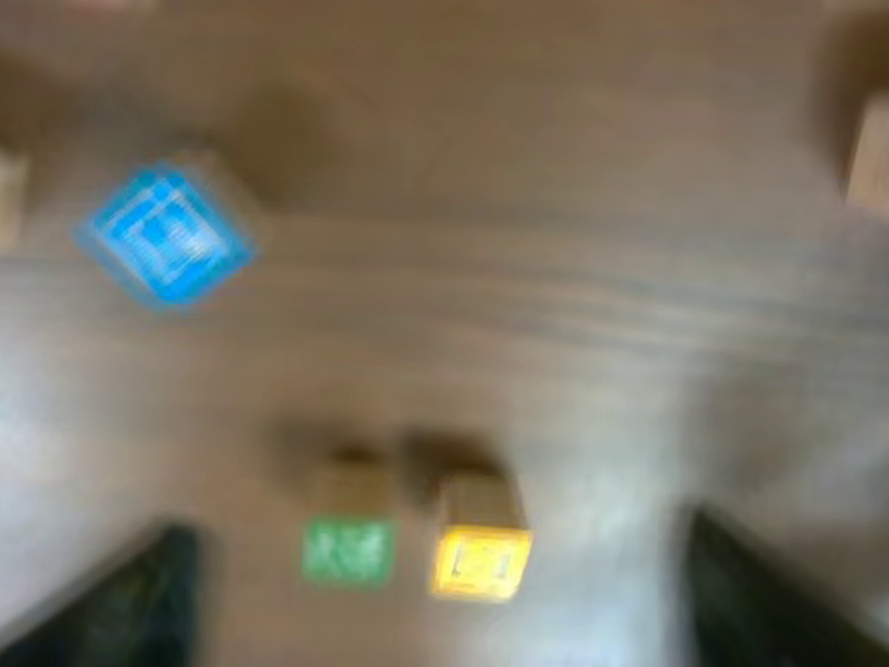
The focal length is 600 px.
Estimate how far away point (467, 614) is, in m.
0.27
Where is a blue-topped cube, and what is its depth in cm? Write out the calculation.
Position in the image: (167, 239)
Edges: (123, 191), (212, 287)
Apparent size = √((212 − 123)² + (287 − 191)²) = 131 px
Actual size ≈ 3.3 cm
Distance from the camera = focal length × actual size / apparent size = 600 × 3.3 / 131 = 15.1 cm
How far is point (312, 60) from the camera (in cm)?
16.5
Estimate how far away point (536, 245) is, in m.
0.19
